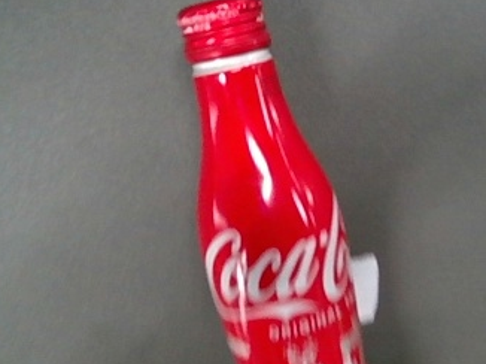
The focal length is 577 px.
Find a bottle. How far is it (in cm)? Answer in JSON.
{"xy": [275, 264], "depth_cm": 17.8}
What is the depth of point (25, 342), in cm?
23.9
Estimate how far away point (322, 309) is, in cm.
18.5
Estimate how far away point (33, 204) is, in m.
0.223
